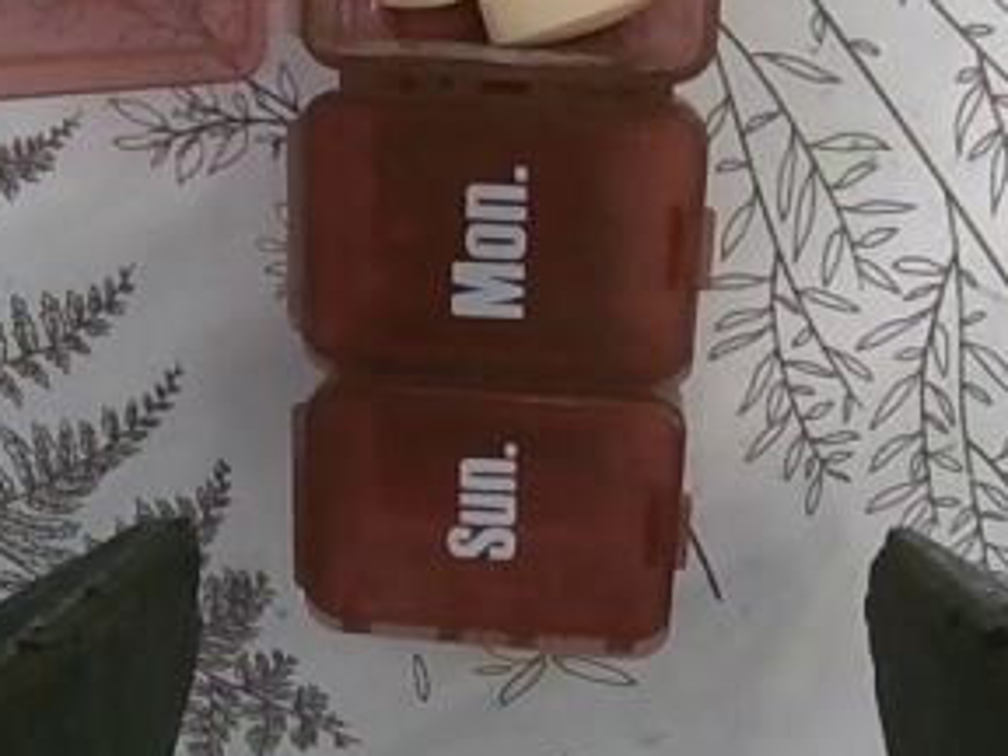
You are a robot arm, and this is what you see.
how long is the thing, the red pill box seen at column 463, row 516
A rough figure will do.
41mm

